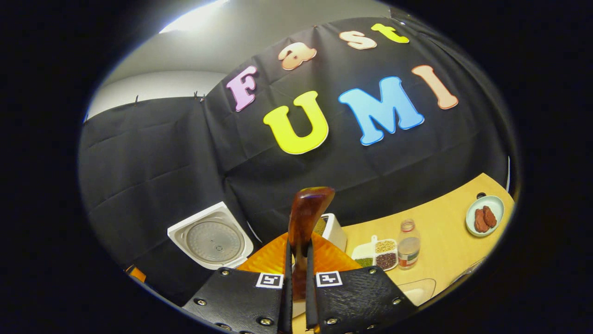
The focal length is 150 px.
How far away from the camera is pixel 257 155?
881mm

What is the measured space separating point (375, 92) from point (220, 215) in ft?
2.76

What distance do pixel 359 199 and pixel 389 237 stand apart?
30.1 centimetres

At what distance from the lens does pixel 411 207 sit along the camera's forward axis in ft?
1.88

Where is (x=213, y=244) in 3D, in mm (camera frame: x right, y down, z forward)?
(-275, 279, 371)

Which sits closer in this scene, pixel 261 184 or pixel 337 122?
pixel 337 122

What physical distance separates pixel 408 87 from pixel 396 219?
0.69 m

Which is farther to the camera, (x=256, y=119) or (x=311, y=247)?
(x=256, y=119)

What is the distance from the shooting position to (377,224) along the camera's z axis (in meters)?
0.55

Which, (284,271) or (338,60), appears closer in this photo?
(284,271)

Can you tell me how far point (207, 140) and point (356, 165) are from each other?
1.10 m

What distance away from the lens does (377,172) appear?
2.081ft

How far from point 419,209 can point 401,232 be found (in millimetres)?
377

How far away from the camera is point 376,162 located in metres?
0.63

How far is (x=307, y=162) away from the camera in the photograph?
2.546 ft

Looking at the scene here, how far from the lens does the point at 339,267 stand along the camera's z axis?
75 millimetres

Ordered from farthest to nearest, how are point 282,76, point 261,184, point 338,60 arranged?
point 261,184
point 282,76
point 338,60

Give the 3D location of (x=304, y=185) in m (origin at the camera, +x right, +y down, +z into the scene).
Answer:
(0.034, 0.103, 0.817)

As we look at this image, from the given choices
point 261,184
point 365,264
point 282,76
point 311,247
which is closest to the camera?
point 311,247

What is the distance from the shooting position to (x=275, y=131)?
79.5cm

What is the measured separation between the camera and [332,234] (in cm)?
43.5

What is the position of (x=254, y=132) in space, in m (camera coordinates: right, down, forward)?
(-0.267, -0.254, 0.856)

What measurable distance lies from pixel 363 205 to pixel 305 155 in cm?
42.6
